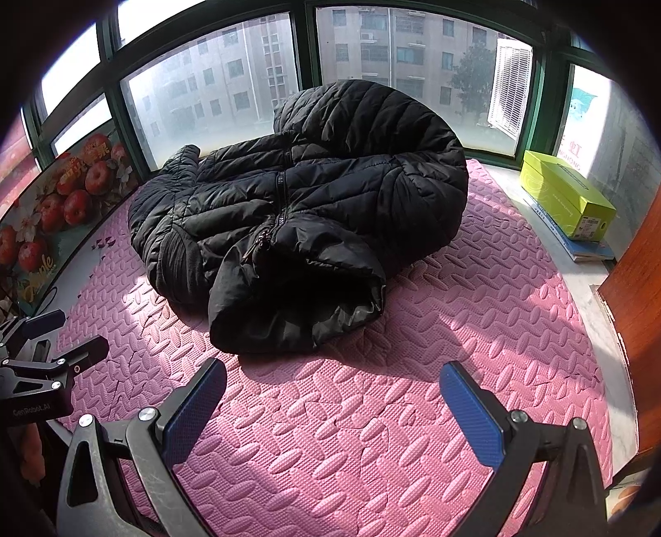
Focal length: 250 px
**Question:** Estimate depth: the spot at pixel 538,401. (in m) A rough figure will do. Just the number.
**Answer:** 0.18

**Question:** How much farther than the spot at pixel 175,352 is the spot at pixel 469,139 from the camera (m)? A rough figure will do. Just the number.
**Answer:** 0.31

**Question:** Is it the spot at pixel 481,364 or the spot at pixel 387,193 that's closer to the camera?
**Answer:** spot at pixel 481,364

**Question:** Please report the distance between the lens and the spot at pixel 154,158. (in m) A rough figure will do. Just the number.
**Answer:** 0.62

**Question:** the spot at pixel 404,209 further than 0.1 m from cam
Return a boolean.
**Answer:** true

